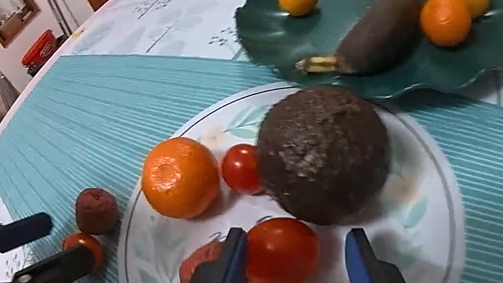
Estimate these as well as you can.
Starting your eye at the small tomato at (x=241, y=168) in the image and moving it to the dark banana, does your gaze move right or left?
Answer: Right
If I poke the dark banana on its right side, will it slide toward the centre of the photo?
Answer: Yes
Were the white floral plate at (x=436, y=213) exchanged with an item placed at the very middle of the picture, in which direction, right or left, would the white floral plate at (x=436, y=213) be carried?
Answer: Left
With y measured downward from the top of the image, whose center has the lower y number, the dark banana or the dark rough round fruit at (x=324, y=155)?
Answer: The dark banana
